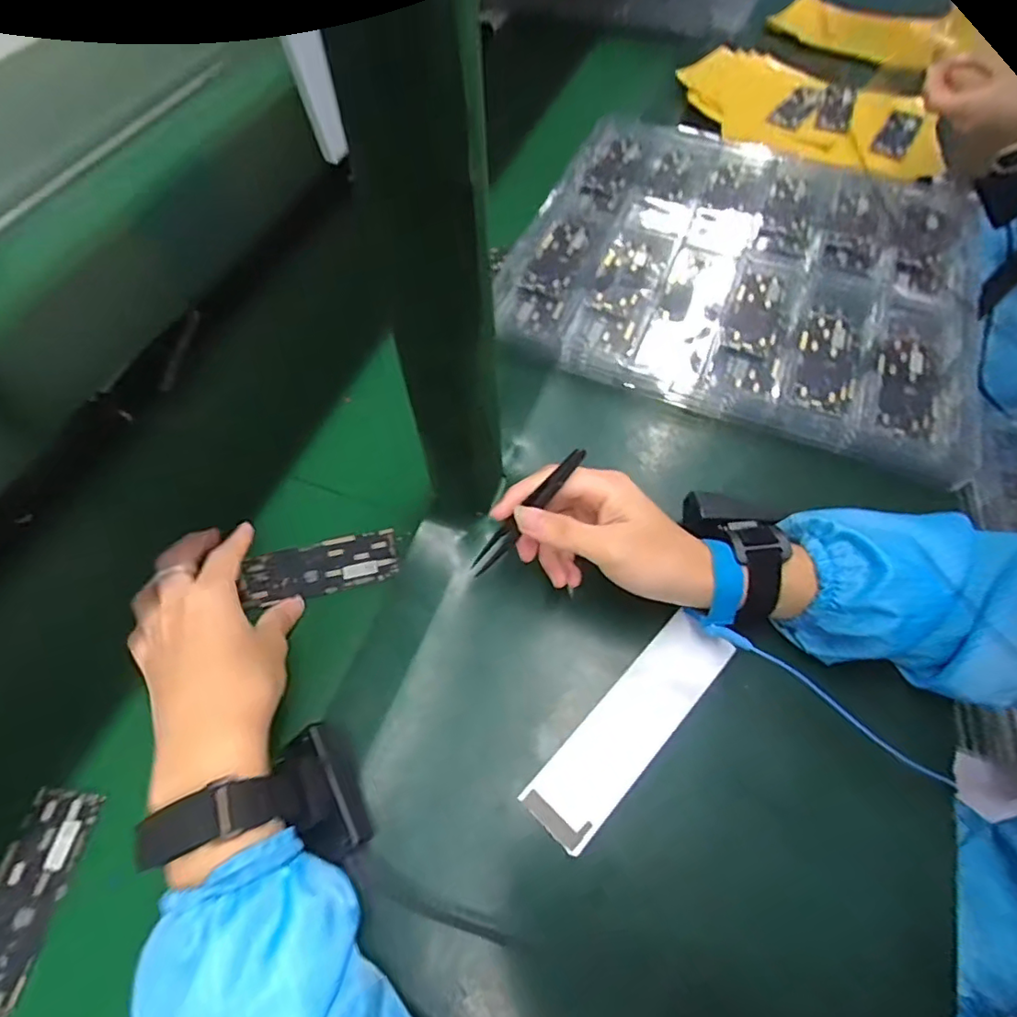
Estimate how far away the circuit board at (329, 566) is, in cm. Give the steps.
Edges: (238, 588), (399, 551)
True size ≈ 12.6 cm
Apparent size = √((399 - 238)² + (588 - 551)²) = 165 px
Focal length ≈ 580 px
Depth = focal length · true size / apparent size = 580 · 12.6 / 165 = 44.3 cm
